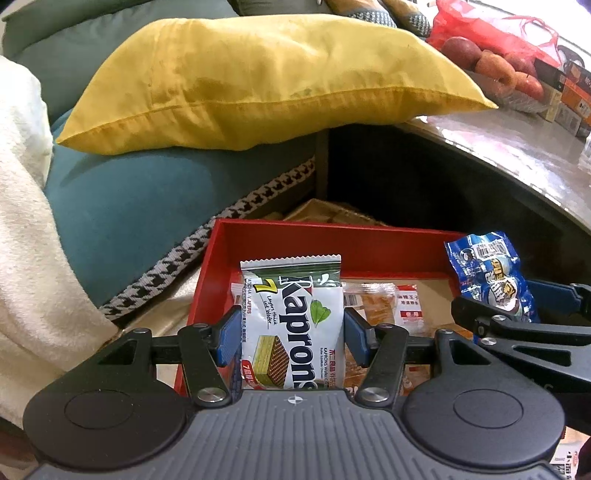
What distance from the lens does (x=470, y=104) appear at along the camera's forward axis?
0.181 metres

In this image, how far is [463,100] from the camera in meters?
0.179

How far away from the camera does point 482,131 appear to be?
0.240 metres

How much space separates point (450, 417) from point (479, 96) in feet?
0.826

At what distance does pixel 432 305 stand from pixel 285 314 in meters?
0.207

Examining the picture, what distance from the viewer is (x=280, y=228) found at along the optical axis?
25.4 cm

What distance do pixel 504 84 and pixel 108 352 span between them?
564mm

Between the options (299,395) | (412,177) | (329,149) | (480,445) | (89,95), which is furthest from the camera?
(329,149)

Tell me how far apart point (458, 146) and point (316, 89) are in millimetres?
141

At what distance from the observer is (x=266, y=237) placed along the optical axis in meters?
0.262

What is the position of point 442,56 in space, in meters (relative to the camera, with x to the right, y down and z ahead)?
(0.135, -0.176, 0.179)

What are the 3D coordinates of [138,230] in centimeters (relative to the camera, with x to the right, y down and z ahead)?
(-13.2, -1.6, 20.8)

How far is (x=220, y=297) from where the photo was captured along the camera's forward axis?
0.809 feet

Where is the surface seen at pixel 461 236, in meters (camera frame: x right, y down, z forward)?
(0.179, -0.014, 0.257)

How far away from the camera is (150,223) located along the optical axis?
214 millimetres

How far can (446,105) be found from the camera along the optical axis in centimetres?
18.6

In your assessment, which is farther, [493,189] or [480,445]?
[493,189]

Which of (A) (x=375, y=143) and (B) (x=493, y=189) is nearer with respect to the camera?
(B) (x=493, y=189)

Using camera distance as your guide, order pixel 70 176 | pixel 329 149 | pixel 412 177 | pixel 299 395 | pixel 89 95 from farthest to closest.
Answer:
1. pixel 329 149
2. pixel 412 177
3. pixel 70 176
4. pixel 89 95
5. pixel 299 395

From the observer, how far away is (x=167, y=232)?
0.750 feet

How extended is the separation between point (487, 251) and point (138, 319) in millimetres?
311

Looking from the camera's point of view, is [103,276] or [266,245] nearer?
[103,276]

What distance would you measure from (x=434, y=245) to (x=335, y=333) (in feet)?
0.617
